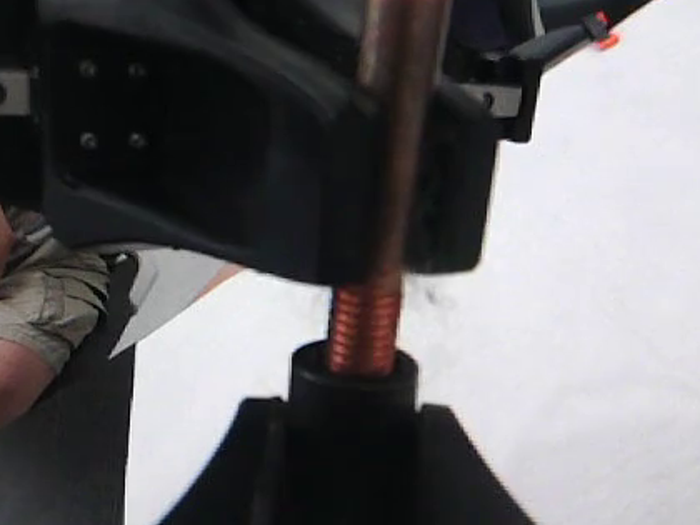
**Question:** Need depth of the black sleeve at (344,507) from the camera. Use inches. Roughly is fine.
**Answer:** 4 in.

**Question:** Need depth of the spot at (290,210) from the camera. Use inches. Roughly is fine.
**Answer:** 4 in.

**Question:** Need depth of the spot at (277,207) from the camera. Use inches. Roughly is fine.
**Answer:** 4 in.

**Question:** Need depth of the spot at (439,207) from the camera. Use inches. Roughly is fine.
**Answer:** 4 in.

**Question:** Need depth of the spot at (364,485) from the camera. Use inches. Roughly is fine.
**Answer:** 4 in.

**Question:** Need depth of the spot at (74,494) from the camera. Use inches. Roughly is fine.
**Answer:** 22 in.

